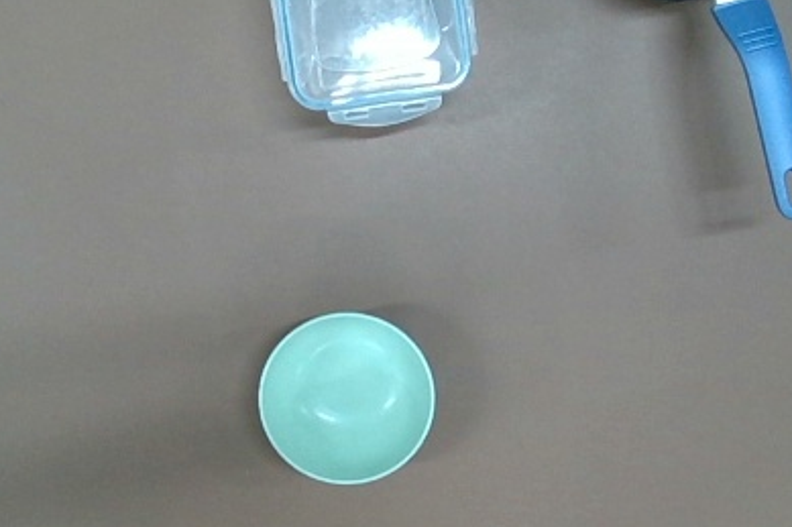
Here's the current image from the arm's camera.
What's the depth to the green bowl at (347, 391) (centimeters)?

about 63.9 centimeters

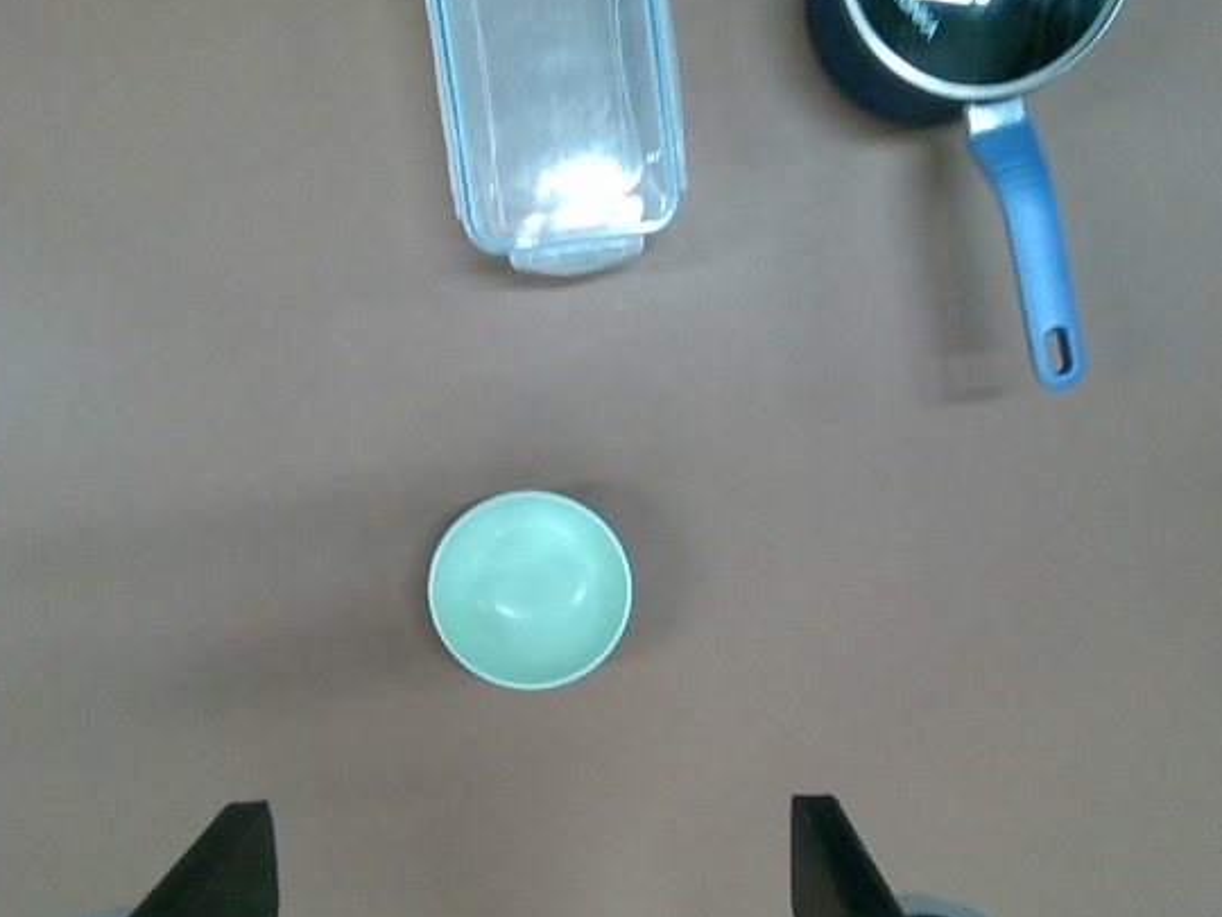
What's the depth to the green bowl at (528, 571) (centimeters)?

about 61.6 centimeters

